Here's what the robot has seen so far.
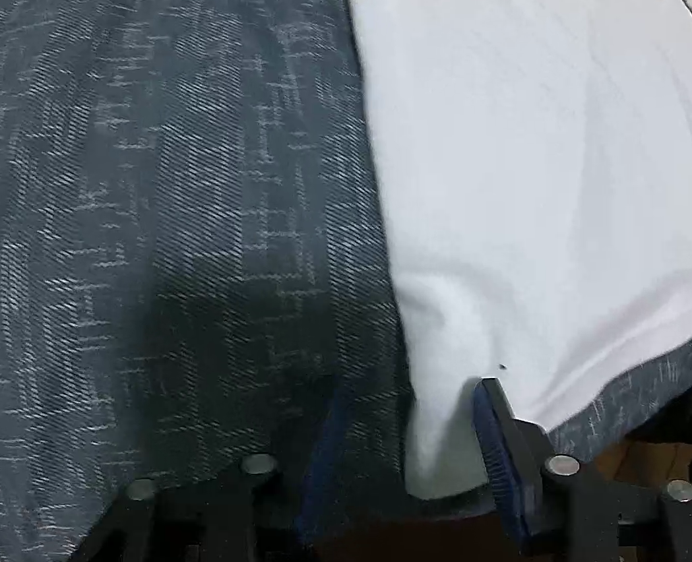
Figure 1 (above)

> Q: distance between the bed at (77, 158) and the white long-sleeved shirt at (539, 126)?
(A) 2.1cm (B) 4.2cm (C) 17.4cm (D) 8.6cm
(C) 17.4cm
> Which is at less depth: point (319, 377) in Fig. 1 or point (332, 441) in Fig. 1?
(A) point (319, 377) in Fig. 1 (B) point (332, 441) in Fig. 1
(B) point (332, 441) in Fig. 1
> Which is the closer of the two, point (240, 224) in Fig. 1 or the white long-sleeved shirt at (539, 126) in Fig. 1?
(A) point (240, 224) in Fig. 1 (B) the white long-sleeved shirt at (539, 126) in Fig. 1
(A) point (240, 224) in Fig. 1
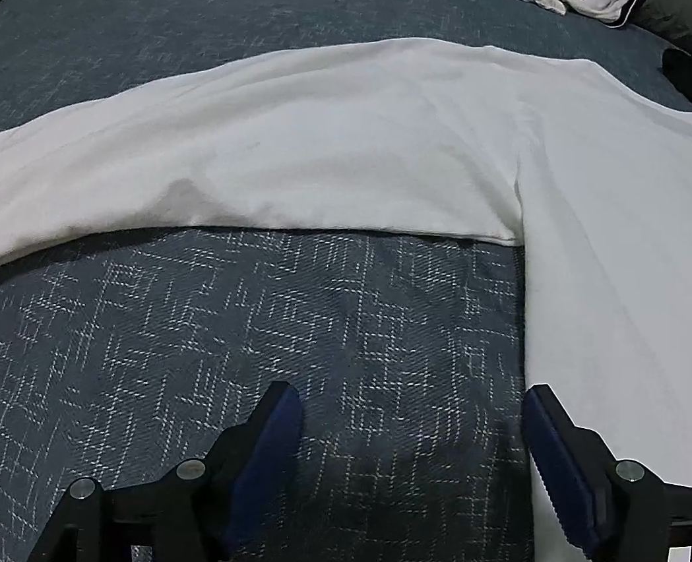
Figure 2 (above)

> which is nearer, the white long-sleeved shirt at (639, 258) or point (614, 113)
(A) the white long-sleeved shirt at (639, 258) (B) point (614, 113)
(A) the white long-sleeved shirt at (639, 258)
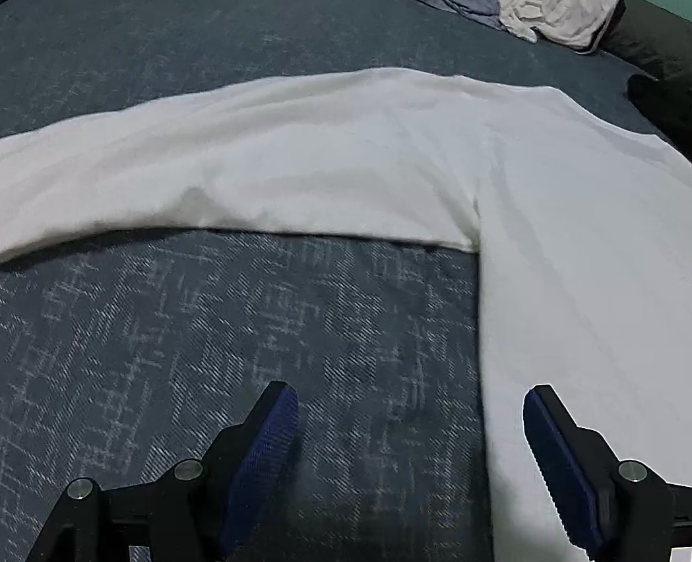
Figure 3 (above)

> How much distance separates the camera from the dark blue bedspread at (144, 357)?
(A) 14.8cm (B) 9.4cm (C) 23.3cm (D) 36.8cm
(A) 14.8cm
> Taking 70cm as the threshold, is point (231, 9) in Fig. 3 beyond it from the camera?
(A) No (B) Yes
(A) No
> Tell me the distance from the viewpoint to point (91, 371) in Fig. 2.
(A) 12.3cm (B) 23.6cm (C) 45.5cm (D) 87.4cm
(A) 12.3cm
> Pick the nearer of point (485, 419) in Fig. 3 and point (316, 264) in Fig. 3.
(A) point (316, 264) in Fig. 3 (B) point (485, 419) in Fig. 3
(B) point (485, 419) in Fig. 3
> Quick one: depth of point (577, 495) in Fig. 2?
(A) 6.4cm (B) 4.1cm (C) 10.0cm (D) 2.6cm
(A) 6.4cm
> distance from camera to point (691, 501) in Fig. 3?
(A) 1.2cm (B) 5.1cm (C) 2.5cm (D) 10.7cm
(B) 5.1cm
